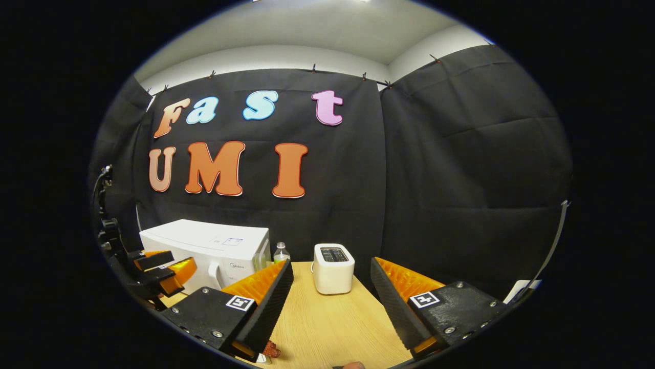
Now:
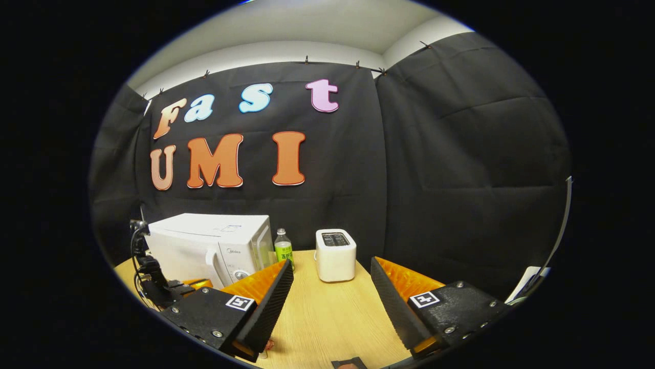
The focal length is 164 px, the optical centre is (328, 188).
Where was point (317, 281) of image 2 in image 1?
[315, 292]
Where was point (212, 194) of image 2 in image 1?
[210, 201]
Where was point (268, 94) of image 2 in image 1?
[273, 102]
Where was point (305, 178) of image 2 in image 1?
[305, 191]
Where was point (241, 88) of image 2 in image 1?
[246, 93]
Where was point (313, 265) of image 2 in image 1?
[310, 277]
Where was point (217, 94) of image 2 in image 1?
[221, 97]
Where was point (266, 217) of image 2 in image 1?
[266, 230]
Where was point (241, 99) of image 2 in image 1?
[246, 105]
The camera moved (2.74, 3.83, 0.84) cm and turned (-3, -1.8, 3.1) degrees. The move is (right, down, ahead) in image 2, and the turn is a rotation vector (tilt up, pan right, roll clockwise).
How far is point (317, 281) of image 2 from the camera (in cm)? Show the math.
Match in image 1: (315, 292)
Lens distortion: too large to triangulate
Depth ≈ 48.5 cm
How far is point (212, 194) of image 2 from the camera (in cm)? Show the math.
Match in image 1: (210, 201)
Lens distortion: too large to triangulate
Depth ≈ 73.3 cm
